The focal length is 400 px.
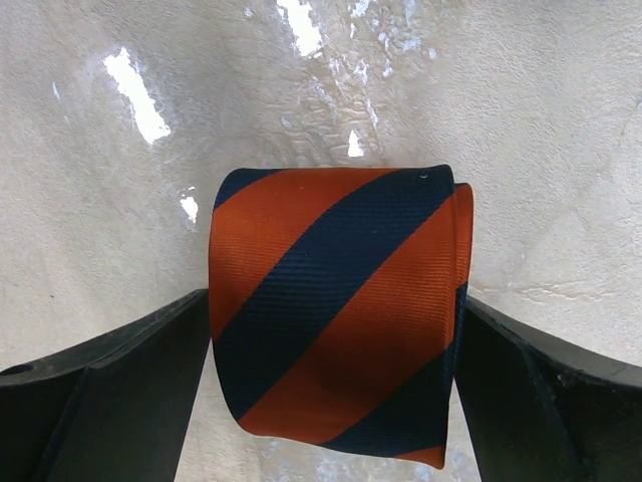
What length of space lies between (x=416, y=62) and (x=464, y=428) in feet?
0.50

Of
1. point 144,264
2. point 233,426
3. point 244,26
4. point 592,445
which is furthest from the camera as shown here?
point 233,426

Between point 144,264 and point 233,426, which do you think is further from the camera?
point 233,426

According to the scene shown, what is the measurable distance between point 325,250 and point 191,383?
6.8 cm

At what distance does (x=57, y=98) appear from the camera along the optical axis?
5.14 inches

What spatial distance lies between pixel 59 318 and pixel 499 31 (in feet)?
0.63

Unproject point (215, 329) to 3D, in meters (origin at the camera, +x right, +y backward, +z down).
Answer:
(-0.029, -0.100, 0.021)

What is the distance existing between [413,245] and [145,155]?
10.0 cm

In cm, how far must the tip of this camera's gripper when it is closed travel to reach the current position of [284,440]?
7.3

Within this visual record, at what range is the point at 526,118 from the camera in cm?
14.0

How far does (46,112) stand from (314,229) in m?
0.11

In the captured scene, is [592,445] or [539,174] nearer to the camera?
[592,445]

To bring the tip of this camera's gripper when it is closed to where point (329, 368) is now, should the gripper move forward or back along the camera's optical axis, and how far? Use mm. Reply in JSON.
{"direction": "back", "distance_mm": 52}

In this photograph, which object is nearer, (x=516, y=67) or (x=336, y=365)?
(x=336, y=365)

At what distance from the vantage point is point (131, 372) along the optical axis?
0.291 feet

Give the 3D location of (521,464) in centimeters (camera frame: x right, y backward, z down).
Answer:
(4.3, -8.8, 4.9)

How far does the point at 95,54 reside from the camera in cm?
12.7

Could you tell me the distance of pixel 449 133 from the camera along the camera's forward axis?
5.52 inches

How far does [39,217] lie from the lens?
141 mm

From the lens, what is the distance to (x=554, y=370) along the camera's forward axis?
75mm

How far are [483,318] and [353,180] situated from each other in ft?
0.17

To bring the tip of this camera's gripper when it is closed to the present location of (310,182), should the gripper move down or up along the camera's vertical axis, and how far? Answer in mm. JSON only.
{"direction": "up", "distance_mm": 35}

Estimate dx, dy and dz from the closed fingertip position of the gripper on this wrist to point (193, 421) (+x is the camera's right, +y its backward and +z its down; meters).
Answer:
(-0.057, -0.018, 0.057)

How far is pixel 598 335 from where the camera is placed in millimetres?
167

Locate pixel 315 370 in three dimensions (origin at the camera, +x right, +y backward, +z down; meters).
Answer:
(-0.003, -0.098, 0.030)

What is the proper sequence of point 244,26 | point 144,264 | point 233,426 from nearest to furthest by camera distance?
1. point 244,26
2. point 144,264
3. point 233,426

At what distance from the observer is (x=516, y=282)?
6.20 inches
